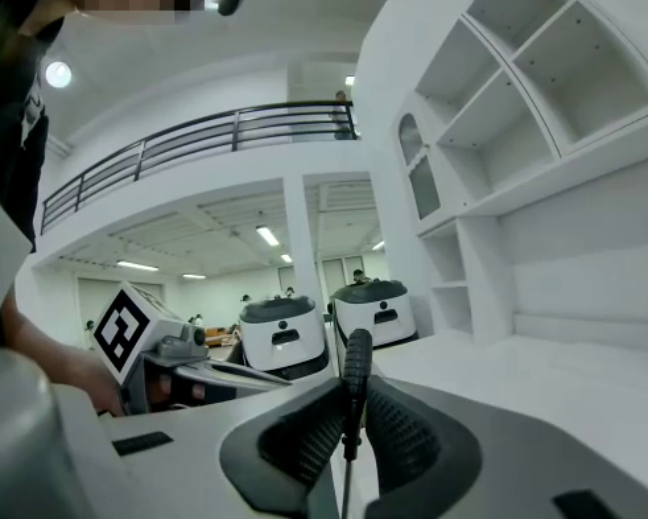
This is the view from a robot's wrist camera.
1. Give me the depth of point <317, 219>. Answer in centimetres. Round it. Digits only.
409
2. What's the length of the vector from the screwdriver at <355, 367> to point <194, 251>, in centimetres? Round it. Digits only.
535
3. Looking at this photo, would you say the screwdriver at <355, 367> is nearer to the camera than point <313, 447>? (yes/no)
No
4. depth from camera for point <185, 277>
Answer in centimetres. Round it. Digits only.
480
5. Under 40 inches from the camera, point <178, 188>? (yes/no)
No
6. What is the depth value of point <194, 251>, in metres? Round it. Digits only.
4.47
